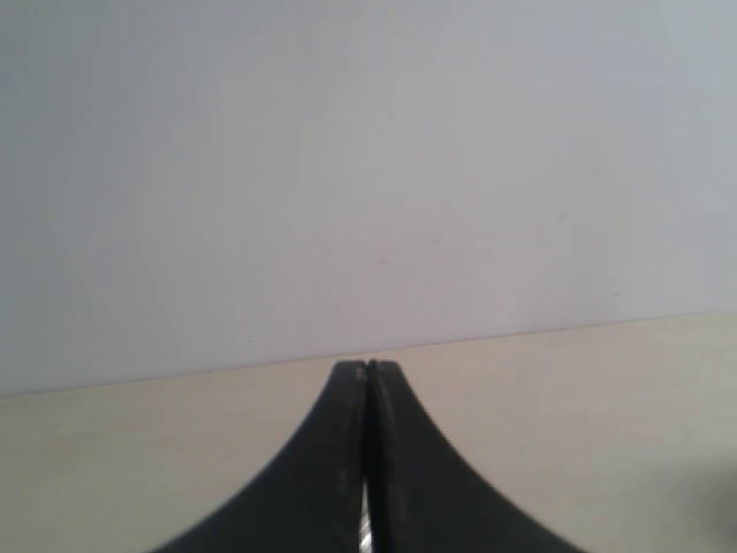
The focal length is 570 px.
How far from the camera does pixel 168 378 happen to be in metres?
0.694

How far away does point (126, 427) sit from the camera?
60.6 centimetres

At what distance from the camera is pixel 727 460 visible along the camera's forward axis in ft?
1.708

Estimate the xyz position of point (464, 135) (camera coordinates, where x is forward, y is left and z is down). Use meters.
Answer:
(0.636, -0.110, -0.129)

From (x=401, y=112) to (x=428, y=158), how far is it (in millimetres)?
62

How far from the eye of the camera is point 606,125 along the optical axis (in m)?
0.659

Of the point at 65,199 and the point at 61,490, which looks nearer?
the point at 61,490

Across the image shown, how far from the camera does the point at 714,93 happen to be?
66.6 centimetres

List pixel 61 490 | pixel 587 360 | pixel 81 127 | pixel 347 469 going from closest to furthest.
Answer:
pixel 347 469 < pixel 61 490 < pixel 81 127 < pixel 587 360

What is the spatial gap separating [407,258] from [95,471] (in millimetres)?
394

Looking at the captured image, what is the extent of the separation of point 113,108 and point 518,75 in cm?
42.3

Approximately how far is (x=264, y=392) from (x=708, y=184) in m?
0.600

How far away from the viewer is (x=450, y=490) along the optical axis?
0.237 ft

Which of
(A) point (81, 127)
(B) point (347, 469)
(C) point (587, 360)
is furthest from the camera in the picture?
(C) point (587, 360)

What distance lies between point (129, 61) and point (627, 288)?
0.652 meters

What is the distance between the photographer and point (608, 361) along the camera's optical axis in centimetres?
68.9

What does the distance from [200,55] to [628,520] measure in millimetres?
562

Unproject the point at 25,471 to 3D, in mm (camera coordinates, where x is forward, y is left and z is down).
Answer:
(548, 326, 212)

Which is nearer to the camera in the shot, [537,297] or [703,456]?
[703,456]

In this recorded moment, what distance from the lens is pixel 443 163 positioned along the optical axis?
0.646 meters

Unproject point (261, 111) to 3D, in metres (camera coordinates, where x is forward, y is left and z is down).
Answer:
(0.590, 0.109, -0.145)

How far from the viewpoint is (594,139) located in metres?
0.664

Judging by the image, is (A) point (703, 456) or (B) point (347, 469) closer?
(B) point (347, 469)
